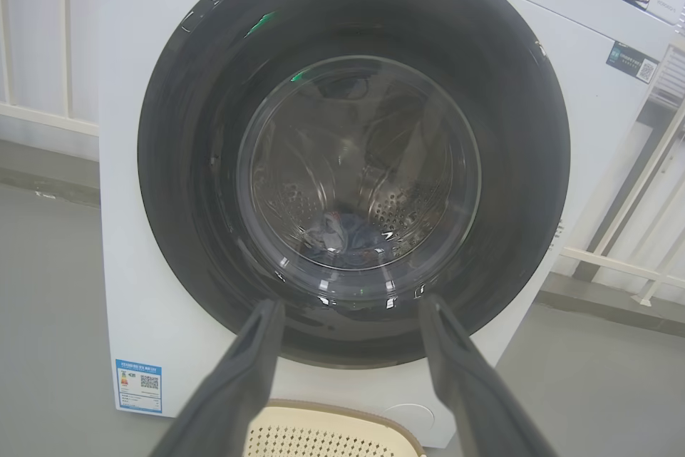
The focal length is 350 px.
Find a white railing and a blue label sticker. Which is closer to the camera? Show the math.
White railing: pixel (661, 274), depth ~ 162.0 cm
Blue label sticker: pixel (137, 374), depth ~ 52.0 cm
Comparison: 52.0 < 162.0
Closer: blue label sticker
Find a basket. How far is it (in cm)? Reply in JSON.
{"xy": [331, 456], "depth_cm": 56.2}
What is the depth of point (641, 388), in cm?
110.3
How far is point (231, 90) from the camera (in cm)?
34.6
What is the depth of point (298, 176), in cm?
43.9
